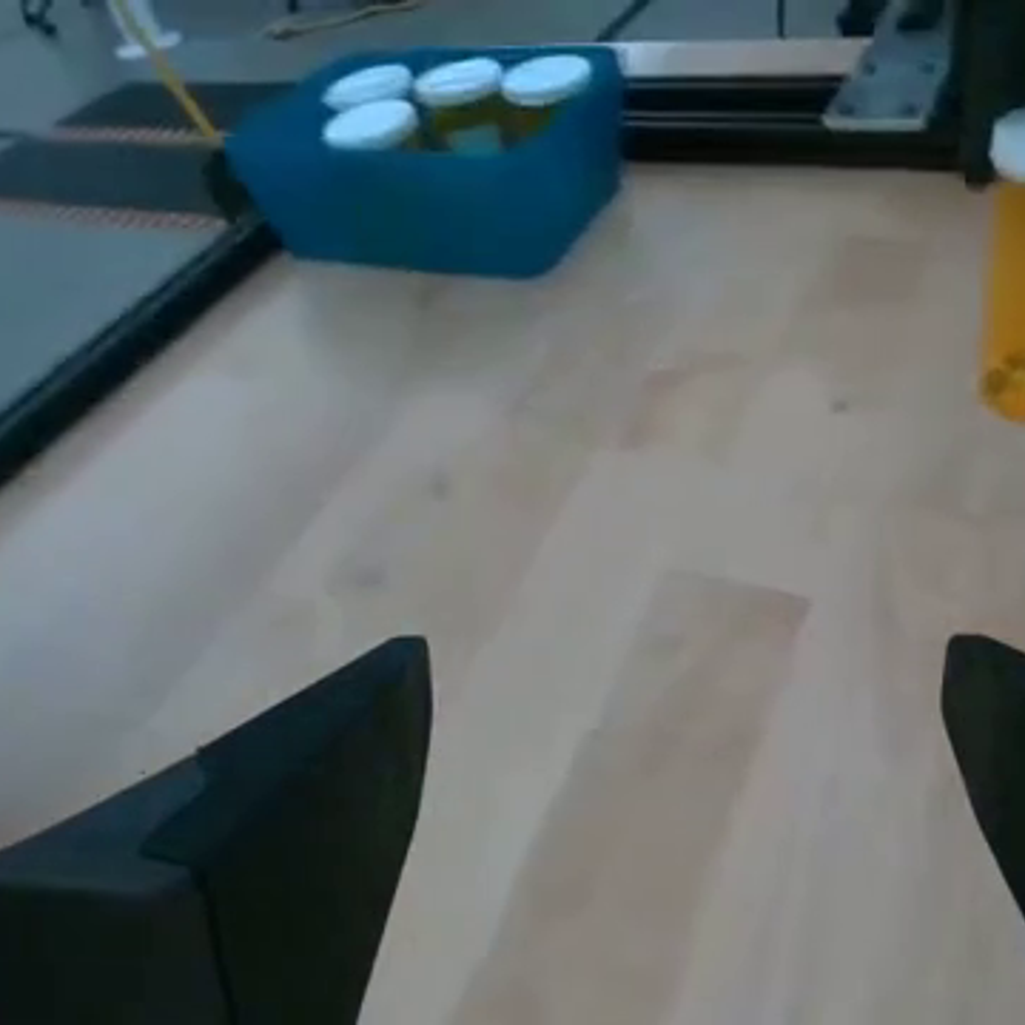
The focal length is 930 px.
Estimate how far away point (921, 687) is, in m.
0.257
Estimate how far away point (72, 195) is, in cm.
294.0
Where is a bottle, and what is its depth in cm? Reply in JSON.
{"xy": [459, 86], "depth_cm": 46.2}
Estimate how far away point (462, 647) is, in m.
0.295
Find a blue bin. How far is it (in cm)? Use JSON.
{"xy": [419, 212], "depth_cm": 44.3}
